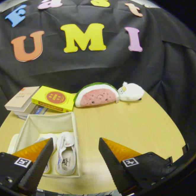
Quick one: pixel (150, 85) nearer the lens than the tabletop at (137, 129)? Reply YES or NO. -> NO
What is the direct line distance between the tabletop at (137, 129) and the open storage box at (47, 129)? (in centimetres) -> 45 cm
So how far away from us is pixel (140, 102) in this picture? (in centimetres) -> 69 cm
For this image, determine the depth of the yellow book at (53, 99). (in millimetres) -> 547 mm
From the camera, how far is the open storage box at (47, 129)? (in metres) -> 0.37 m
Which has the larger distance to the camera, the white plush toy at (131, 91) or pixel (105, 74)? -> Pixel (105, 74)
